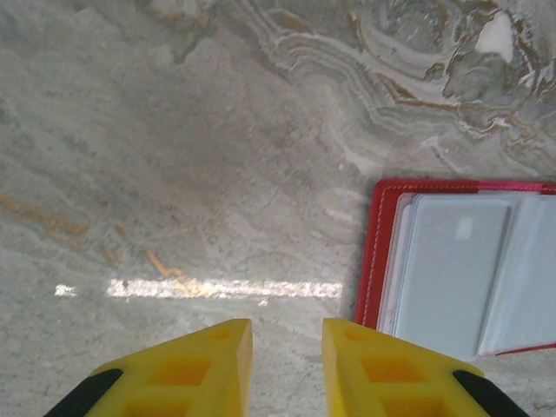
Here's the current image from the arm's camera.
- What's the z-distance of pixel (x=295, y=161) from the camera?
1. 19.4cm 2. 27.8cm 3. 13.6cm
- 3
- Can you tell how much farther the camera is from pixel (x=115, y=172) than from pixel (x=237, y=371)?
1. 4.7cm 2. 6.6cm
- 1
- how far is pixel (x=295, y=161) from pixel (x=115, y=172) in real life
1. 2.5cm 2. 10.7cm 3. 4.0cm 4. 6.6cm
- 4
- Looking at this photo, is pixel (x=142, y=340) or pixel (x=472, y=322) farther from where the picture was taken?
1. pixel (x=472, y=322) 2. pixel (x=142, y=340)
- 1
